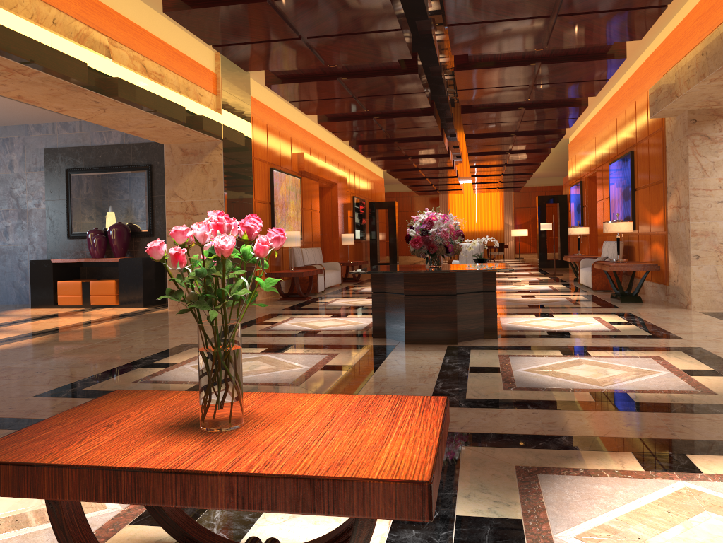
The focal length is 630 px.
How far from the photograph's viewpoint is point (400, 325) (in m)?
6.49

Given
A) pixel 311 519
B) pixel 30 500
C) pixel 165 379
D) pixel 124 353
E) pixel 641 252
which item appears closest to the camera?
pixel 311 519

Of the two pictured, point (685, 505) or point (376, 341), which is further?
point (376, 341)

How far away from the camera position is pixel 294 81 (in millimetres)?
8748

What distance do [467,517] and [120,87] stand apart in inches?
258

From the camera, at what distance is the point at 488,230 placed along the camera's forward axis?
33.1 meters

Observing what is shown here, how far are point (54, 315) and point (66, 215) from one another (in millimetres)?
2729

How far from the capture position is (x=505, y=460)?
2916 millimetres

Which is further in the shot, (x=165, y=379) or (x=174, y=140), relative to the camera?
(x=174, y=140)

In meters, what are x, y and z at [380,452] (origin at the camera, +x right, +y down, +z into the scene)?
(0.05, 0.49, 1.48)

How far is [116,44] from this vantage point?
7402mm

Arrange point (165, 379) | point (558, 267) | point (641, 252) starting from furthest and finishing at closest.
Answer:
point (558, 267) → point (641, 252) → point (165, 379)

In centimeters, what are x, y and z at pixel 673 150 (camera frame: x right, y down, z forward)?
(459, -141, 920)

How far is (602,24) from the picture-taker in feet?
21.8

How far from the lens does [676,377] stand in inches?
178

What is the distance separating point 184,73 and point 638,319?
23.0ft

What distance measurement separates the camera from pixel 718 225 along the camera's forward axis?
8506mm

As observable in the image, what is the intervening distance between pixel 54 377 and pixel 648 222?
9.23 m

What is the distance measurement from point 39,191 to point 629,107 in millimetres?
11275

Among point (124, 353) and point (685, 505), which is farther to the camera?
point (124, 353)

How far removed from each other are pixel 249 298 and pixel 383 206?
2087 cm

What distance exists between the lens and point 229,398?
1.67m

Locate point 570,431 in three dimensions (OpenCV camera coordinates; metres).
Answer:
(1.11, 0.98, 3.33)
